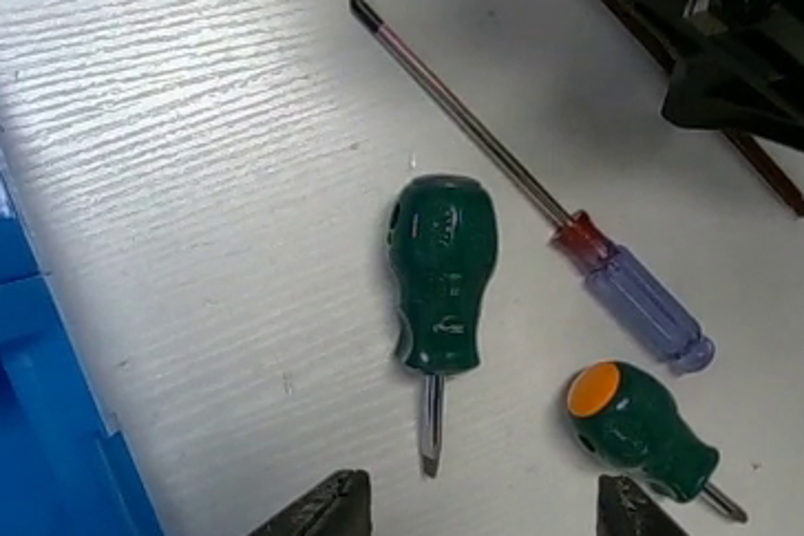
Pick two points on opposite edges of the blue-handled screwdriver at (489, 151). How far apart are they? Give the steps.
Actual size ~ 16.7 cm
Edge pixels: (357, 19), (705, 366)
Size in the image = sqrt((705 - 357)**2 + (366 - 19)**2) = 491 px
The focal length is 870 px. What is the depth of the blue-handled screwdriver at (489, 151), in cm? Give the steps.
Depth = focal length * actual size / size in the image = 870 * 16.7 / 491 = 29.6 cm
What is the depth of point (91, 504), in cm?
21.2
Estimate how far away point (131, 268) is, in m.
0.254
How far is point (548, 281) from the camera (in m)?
0.306
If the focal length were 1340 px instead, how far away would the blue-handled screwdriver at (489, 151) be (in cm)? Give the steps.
Depth = focal length * actual size / size in the image = 1340 * 16.7 / 491 = 45.6 cm
